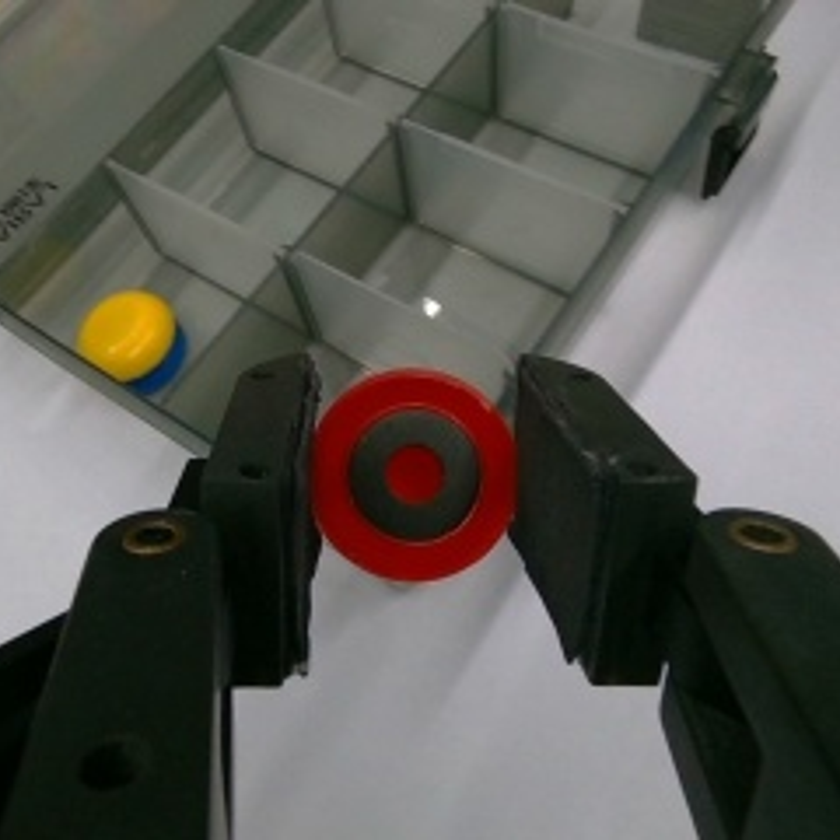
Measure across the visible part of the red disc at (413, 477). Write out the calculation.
True span ≈ 2.6 cm
Endpoints: (413, 369), (413, 579)
Span in the image = 579 - 369 = 210 px
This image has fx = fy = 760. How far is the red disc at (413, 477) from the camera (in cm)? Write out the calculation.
Depth = focal length × true span / span in the image = 760 × 2.6 / 210 = 9.4 cm
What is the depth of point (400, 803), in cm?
16.8
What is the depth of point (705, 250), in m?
0.216
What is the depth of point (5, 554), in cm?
20.9
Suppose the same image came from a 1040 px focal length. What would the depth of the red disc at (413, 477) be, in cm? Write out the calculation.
Depth = focal length × true span / span in the image = 1040 × 2.6 / 210 = 12.9 cm
